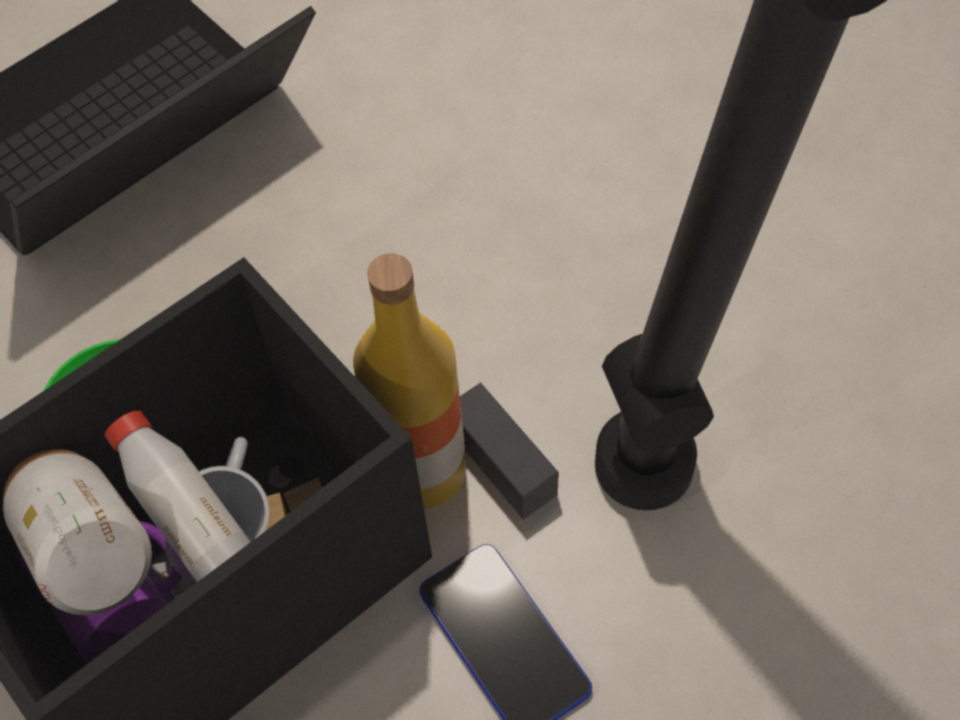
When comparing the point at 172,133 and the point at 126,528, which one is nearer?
the point at 126,528

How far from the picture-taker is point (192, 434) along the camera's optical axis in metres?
1.068

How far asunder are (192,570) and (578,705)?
1.071 ft

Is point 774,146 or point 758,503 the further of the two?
point 758,503

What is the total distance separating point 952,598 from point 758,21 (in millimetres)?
577

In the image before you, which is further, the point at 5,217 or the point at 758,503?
the point at 5,217

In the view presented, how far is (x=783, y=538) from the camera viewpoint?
3.528 feet

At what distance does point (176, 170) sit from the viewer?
4.237 ft

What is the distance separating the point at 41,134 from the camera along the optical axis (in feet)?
4.281

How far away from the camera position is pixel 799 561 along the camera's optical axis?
1.065 meters

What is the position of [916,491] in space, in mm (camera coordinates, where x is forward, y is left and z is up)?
(1093, -367, -111)

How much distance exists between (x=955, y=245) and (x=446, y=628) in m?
0.598

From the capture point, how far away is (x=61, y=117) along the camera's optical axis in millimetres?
1314

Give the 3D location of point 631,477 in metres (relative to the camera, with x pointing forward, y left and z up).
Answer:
(1.069, -0.125, -0.097)

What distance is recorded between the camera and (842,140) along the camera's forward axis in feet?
4.210

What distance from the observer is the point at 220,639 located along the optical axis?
900 millimetres

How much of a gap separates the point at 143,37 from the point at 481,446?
2.024 feet
